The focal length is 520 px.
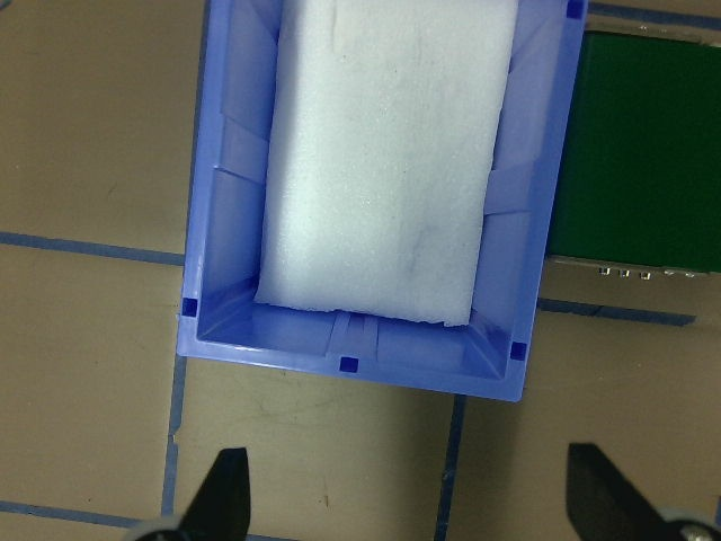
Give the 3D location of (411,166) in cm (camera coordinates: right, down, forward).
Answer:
(3.6, -8.0, 39.4)

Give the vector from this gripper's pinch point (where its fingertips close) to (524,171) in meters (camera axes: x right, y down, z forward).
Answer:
(0.083, -0.117, 0.150)

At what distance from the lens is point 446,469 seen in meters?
0.449

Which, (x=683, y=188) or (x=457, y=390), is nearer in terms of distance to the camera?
(x=457, y=390)

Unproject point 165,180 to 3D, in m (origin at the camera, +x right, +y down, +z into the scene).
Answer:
(-0.163, -0.075, 0.430)

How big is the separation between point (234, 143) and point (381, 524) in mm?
341

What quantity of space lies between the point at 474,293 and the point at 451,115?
0.135 metres

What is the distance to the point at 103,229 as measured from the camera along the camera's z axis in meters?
0.434

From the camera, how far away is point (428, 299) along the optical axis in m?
0.402

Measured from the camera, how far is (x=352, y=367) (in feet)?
0.988

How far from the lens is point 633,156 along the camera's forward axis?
35.1 cm

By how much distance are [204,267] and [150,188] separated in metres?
0.168

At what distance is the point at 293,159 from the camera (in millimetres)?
394

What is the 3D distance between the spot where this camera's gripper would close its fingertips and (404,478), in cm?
31.5

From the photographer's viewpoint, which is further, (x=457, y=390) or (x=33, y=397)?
(x=33, y=397)

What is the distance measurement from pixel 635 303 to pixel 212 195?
1.142 feet

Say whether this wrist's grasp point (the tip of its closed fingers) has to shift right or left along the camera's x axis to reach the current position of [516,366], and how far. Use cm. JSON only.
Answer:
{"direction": "right", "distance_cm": 7.5}

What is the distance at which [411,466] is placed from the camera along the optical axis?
0.449m

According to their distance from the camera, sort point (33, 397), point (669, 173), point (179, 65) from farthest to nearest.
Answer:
point (33, 397) > point (179, 65) > point (669, 173)

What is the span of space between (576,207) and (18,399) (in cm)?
47.7

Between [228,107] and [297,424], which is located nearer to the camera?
[228,107]

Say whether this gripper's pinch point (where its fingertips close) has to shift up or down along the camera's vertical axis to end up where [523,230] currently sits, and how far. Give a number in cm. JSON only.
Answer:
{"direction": "up", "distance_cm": 8.2}

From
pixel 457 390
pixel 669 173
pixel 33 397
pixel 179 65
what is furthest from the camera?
pixel 33 397

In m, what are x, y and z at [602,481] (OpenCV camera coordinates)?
(0.057, 0.050, 0.124)

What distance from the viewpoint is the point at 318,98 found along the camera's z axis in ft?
1.280

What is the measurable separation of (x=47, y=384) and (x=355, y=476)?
0.276 meters

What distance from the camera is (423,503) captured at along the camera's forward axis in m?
0.453
